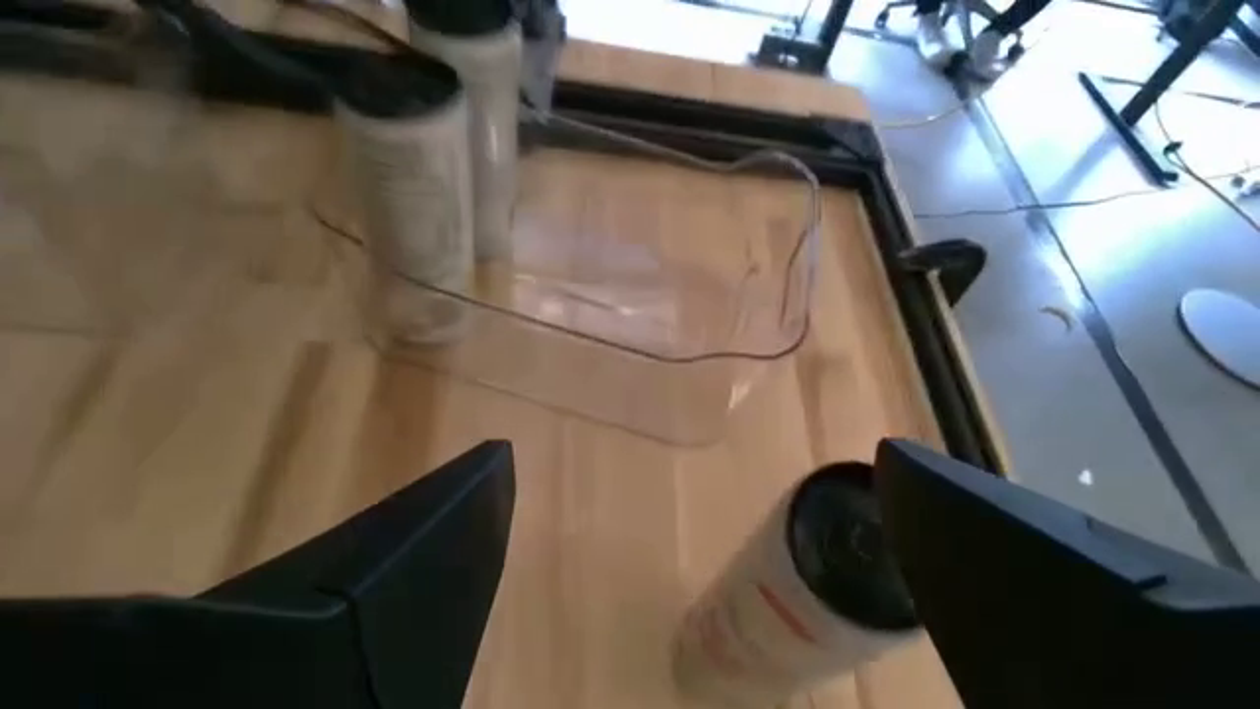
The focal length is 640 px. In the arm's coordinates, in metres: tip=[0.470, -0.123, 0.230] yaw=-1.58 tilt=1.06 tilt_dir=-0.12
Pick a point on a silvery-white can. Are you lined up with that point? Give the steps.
Silvery-white can: pixel (802, 611)
Going straight down, the gripper lands: below the image
Offset right in the image ≈ 0.058 m
Offset up in the image ≈ 0.008 m
Image right, in the arm's axes = (cos(yaw), sin(yaw)) = (cos(-1.58), sin(-1.58)) = (-0.009, -1.000)
Image up, in the arm's axes = (-sin(yaw), cos(yaw)) = (1.000, -0.009)
Move = offset right * image right + offset up * image up = 0.058 * (-0.009, -1.000) + 0.008 * (1.000, -0.009) = (0.007, -0.058) m
Target = tip + move = (0.470, -0.123) + (0.007, -0.058) = (0.477, -0.181) m
Length of the move = sqrt(0.007^2 + (-0.058)^2) = 0.058 m
Lined up (within 0.02 m)? 0.058 >= 0.02, so no
